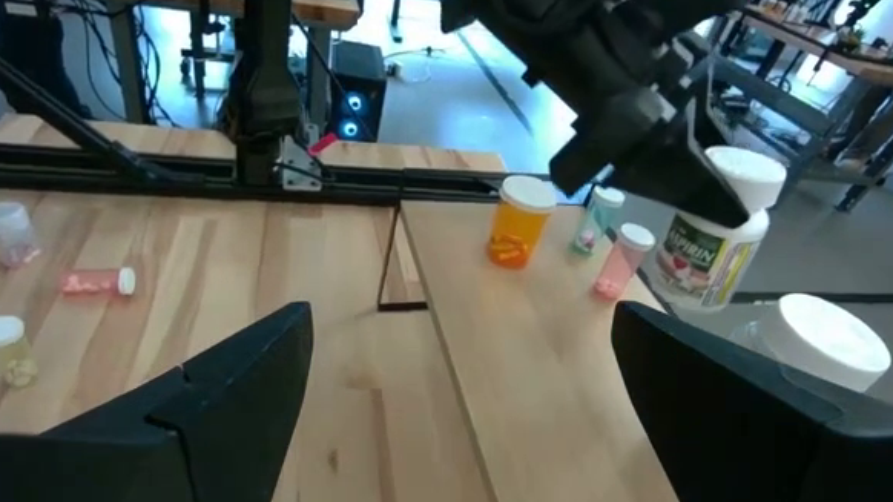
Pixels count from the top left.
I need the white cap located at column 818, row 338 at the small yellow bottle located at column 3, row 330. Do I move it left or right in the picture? left
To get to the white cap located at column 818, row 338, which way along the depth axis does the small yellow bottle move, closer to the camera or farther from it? closer
